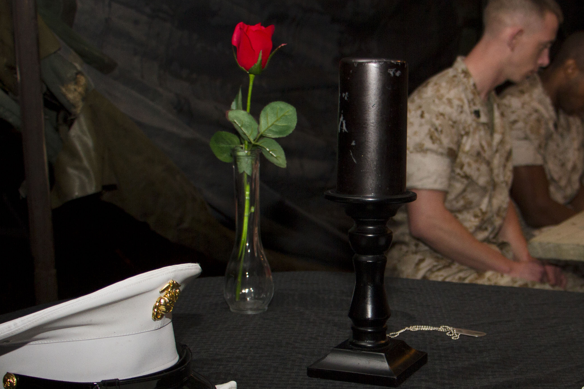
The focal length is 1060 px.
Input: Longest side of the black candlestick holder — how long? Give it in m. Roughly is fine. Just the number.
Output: 0.2
